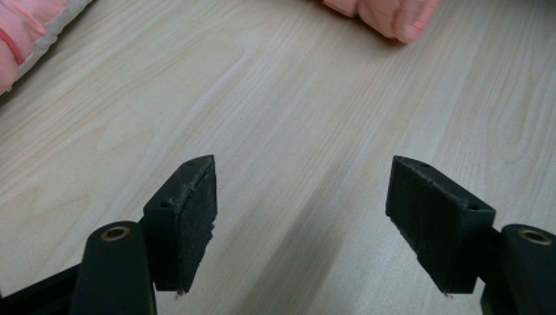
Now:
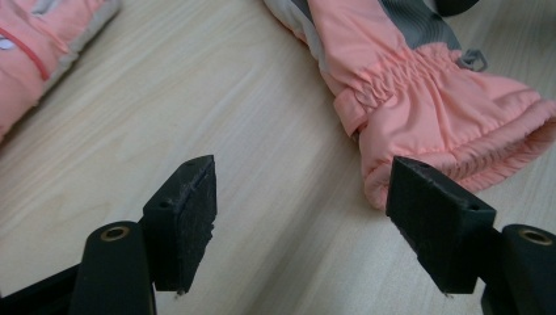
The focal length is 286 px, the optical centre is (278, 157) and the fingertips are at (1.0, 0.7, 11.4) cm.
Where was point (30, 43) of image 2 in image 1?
[2, 23]
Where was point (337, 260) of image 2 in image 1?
[333, 256]
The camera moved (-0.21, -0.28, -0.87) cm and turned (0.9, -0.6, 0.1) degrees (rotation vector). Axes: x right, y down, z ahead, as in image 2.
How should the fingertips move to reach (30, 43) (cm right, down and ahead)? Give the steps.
Match in image 1: (2, 23)
Lens distortion: small, but there's too little parallax to triangulate reliably
Depth ≈ 14.4 cm
Right of the camera = (x - centre x) × depth / focal length = (30 - 278) × 14.4 / 286 = -12.5 cm
Down from the camera = (y - centre y) × depth / focal length = (43 - 157) × 14.4 / 286 = -5.7 cm
Offset = (right, down, depth) - fingertips = (-12.5, -5.7, 14.4) - (1.0, 0.7, 11.4) = (-13.5, -6.4, 3.0) cm
Would the fingertips close on that exact spot? no
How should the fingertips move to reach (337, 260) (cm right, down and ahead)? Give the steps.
Match in image 1: (333, 256)
Lens distortion: small
With the camera's turn undone = (333, 256) rotated by (-0.9, 0.6, -0.1) degrees = (337, 261)
Parallax in y = 261 - 260 = 1 px, too small to triangulate
Depth ≈ 13.5 cm
Right of the camera = (x - centre x) × depth / focal length = (337 - 278) × 13.5 / 286 = 2.8 cm
Down from the camera = (y - centre y) × depth / focal length = (260 - 157) × 13.5 / 286 = 4.9 cm
Offset = (right, down, depth) - fingertips = (2.8, 4.9, 13.5) - (1.0, 0.7, 11.4) = (1.8, 4.2, 2.1) cm
Would the fingertips close on that exact spot? no
